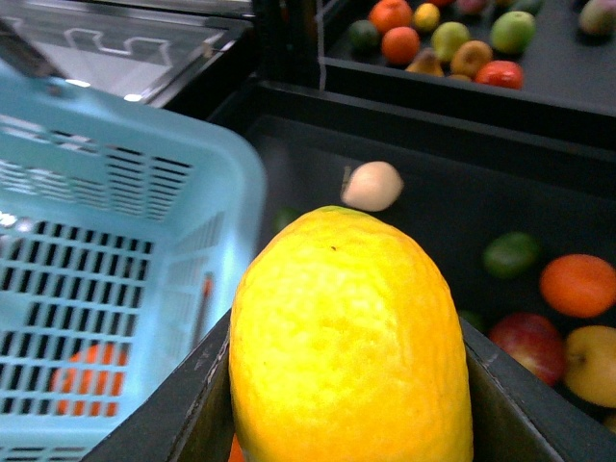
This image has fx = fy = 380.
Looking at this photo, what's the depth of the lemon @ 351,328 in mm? ~65 millimetres
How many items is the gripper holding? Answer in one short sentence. The gripper is holding one item.
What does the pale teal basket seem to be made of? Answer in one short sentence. It seems to be made of plastic.
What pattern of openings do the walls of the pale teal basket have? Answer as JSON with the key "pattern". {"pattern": "rows of slots"}
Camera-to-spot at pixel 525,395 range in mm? ~65 millimetres
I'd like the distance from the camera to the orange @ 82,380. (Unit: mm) ~366 millimetres
